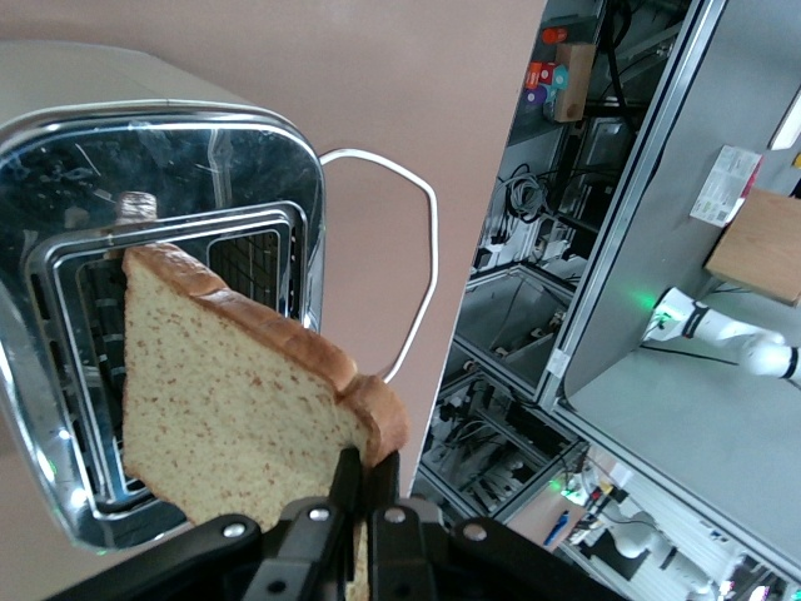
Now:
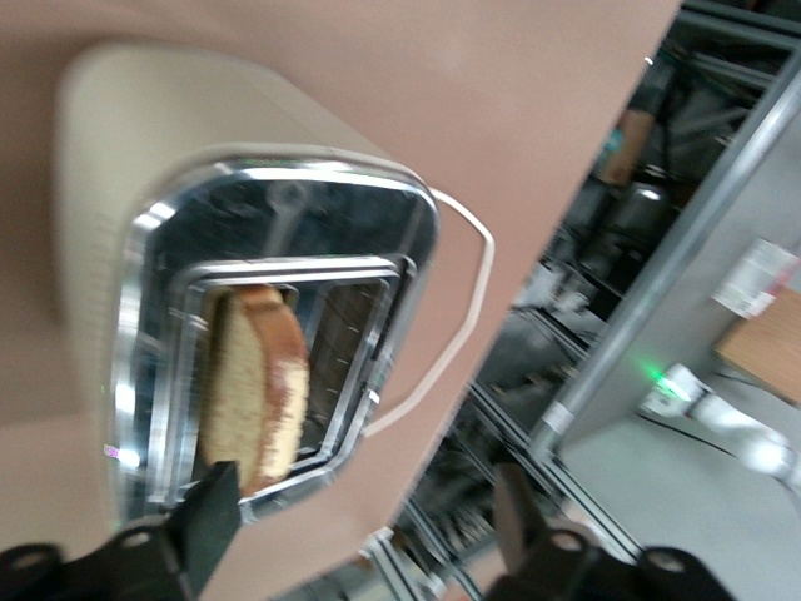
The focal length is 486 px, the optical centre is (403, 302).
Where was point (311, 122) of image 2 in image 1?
[157, 82]
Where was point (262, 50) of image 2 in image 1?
[126, 33]
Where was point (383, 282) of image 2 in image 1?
[274, 232]
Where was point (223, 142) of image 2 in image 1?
[38, 109]
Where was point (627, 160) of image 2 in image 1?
[578, 96]
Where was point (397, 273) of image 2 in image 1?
[286, 220]
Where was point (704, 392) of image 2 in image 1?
[698, 310]
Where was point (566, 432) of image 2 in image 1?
[565, 374]
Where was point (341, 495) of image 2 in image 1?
hidden
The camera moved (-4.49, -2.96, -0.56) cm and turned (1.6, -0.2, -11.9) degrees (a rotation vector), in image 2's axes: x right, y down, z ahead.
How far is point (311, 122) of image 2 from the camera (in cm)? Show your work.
In image 1: (157, 82)
Lens distortion: small
Without the rotation = (157, 82) rotated by (-1.6, 0.2, 11.9) degrees = (211, 54)
Shift in x = 211 − 311 = -100 px
Pixels from centre = 211 − 403 = -192 px
Depth = (focal length × move right − pixels from centre × move ahead) / shift = (486 × (-4.49) − (-192) × (-0.56)) / (-100) = (-2182.14 − 107.52) / (-100) = -2289.66 / (-100) = 22.9 cm
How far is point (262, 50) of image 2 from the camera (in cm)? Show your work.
In image 1: (126, 33)
Lens distortion: small
Without the rotation = (126, 33) rotated by (-1.6, 0.2, 11.9) degrees = (192, 1)
Shift in x = 192 − 262 = -70 px
Pixels from centre = 192 − 403 = -211 px
Depth = (focal length × move right − pixels from centre × move ahead) / shift = (486 × (-4.49) − (-211) × (-0.56)) / (-70) = (-2182.14 − 118.16) / (-70) = -2300.3 / (-70) = 32.9 cm
